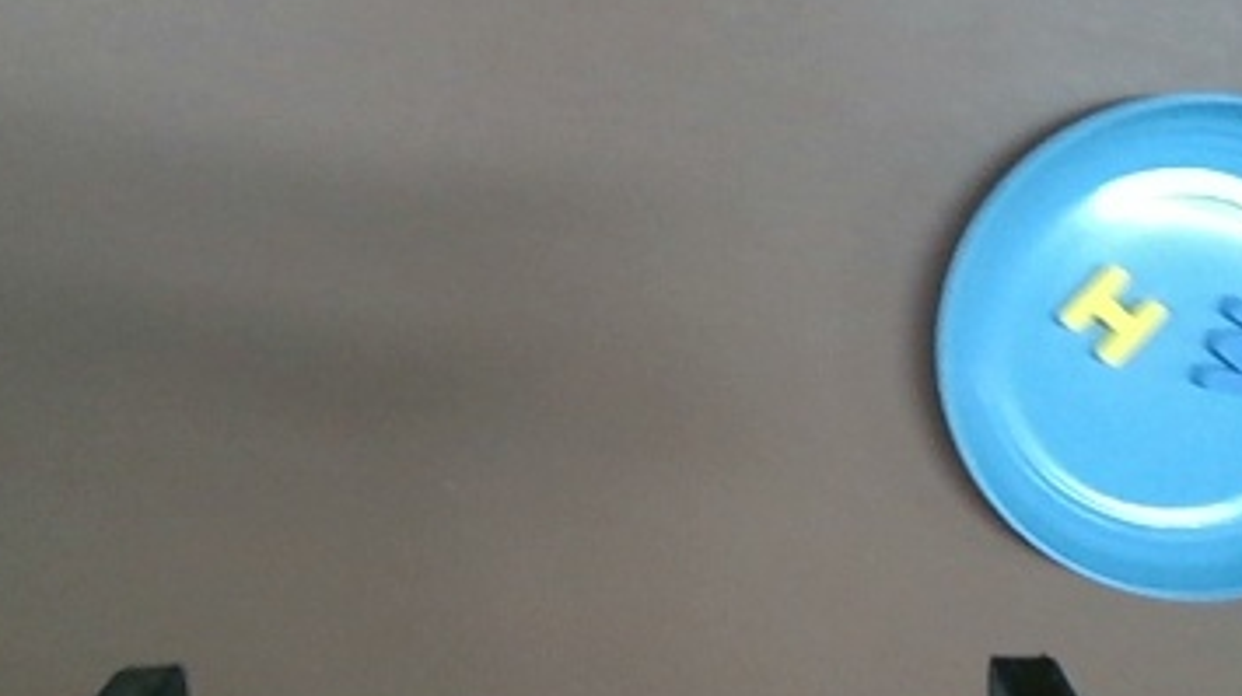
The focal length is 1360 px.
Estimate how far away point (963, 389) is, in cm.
53.3
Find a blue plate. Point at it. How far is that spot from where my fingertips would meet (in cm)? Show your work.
Where the fingertips would meet: pixel (593, 680), depth ~ 16.4 cm
Blue plate: pixel (1201, 306), depth ~ 53.6 cm
Forward = object depth - fingertip depth = 53.6 - 16.4 = 37.2 cm
Right of the fingertips ~ 21.7 cm
Down from the fingertips ~ -1.3 cm
Straight-line distance = sqrt(forward**2 + right**2 + down**2) = sqrt(37.2**2 + 21.7**2 + (-1.3)**2) = 43.1 cm
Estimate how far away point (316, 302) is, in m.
0.563
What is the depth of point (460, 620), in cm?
57.0
